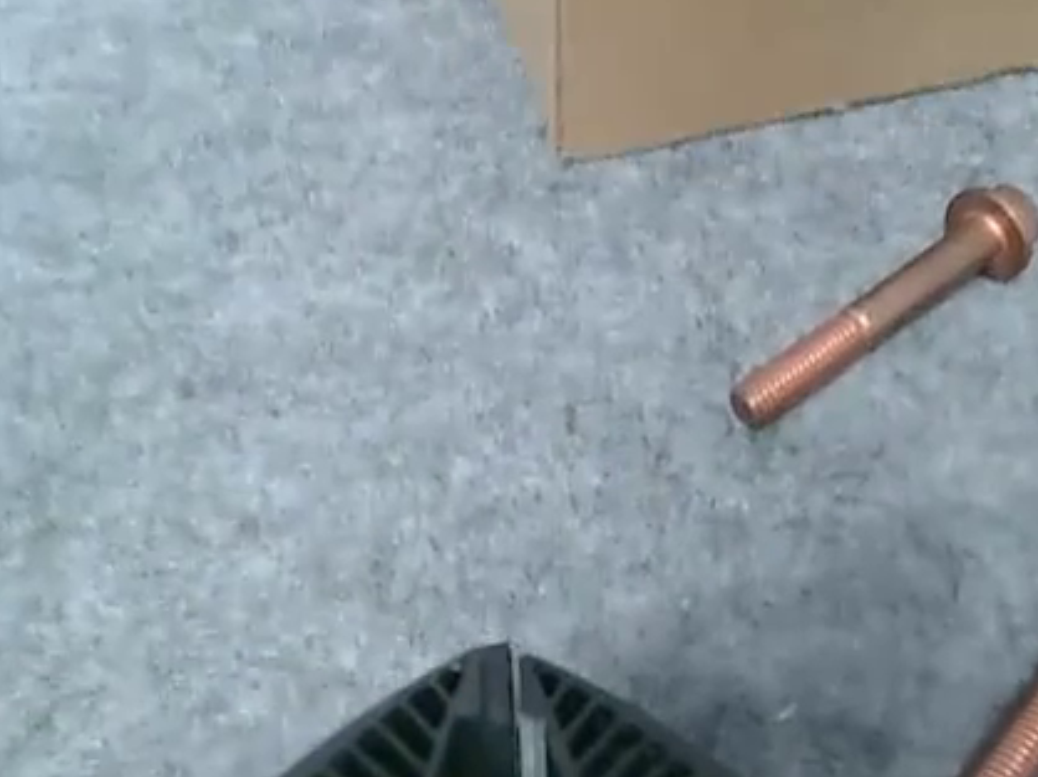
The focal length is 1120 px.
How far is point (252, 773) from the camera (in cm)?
18.0
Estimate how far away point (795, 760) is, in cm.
18.3
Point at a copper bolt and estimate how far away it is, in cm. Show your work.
Location: (992, 222)
Endpoints: (760, 428), (1029, 200)
Apparent size = √((1029 − 760)² + (428 − 200)²) = 353 px
Physical size ≈ 7.2 cm
Distance = focal length × physical size / apparent size = 1120 × 7.2 / 353 = 22.8 cm
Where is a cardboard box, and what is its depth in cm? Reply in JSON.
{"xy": [671, 16], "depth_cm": 22.4}
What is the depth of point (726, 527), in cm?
20.4
